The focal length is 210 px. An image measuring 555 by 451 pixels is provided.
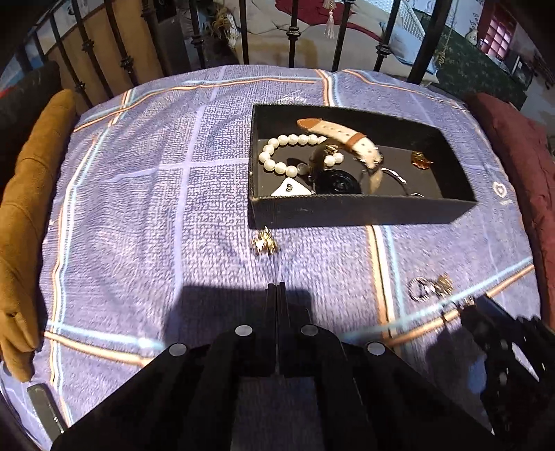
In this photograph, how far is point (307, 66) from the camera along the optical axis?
74.4 centimetres

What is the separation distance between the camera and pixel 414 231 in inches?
6.38

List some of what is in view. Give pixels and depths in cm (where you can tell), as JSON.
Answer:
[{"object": "pearl bracelet", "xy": [284, 153]}, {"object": "black box", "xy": [361, 208], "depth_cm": 13.5}, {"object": "silver ring", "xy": [421, 288]}, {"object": "tan watch strap", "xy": [347, 139], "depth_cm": 11.7}, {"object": "small gold ornament", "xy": [264, 241], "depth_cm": 14.6}, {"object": "mustard cushion", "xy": [31, 208]}]

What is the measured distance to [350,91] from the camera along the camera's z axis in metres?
0.230

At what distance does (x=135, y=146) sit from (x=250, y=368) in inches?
9.42

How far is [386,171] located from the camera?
184 mm

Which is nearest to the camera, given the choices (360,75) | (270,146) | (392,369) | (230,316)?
(392,369)

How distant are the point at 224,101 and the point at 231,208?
0.483 ft

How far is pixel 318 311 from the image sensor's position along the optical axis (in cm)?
13.4

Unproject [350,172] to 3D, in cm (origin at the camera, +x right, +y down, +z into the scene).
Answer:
(6.6, -5.6, 18.0)

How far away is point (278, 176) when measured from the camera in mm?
175

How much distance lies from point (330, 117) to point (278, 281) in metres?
0.147

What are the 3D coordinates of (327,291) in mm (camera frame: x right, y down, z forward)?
(35, 40, 140)

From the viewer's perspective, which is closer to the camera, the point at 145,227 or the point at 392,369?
the point at 392,369

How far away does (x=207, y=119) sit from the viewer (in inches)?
7.79

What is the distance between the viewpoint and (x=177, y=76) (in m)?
0.241

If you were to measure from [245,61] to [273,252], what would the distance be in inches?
20.58

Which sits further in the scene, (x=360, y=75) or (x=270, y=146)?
(x=360, y=75)
